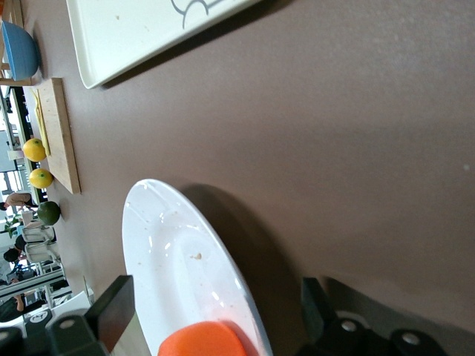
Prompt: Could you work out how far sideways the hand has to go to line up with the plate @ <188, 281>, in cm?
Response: left by 3.4

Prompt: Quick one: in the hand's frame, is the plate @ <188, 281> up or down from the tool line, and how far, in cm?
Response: down by 4.3

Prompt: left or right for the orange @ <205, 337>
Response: left

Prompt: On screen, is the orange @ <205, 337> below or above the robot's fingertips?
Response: below

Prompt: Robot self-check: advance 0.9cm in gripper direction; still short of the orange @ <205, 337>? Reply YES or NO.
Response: YES

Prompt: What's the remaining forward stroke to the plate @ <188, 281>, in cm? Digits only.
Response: 8.9

